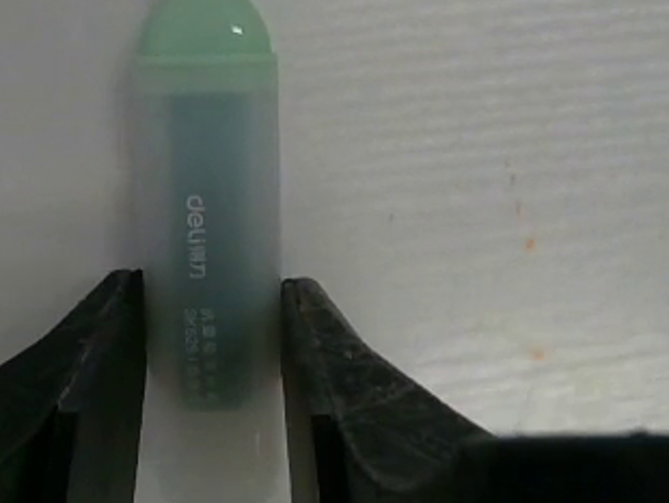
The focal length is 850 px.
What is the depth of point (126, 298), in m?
0.131
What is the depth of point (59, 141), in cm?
15.5
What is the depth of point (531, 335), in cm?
15.9
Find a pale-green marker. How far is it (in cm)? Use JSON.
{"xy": [206, 59], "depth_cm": 14.1}
